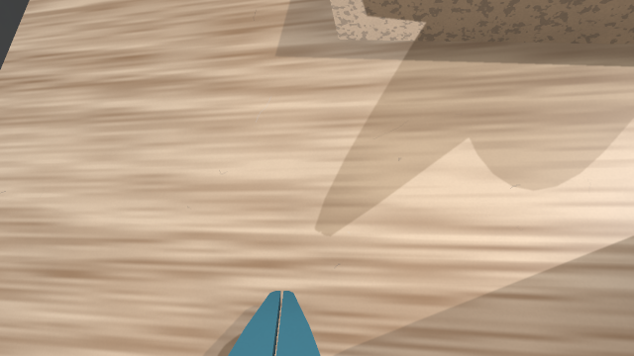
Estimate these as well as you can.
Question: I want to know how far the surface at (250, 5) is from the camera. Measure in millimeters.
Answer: 184

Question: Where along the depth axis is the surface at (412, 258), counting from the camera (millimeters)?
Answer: 126

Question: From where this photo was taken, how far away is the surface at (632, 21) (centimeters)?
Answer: 12.7

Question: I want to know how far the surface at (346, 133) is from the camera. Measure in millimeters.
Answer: 148

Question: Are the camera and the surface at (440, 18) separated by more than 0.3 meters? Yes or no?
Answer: No

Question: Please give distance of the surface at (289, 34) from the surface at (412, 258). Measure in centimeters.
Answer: 11.3

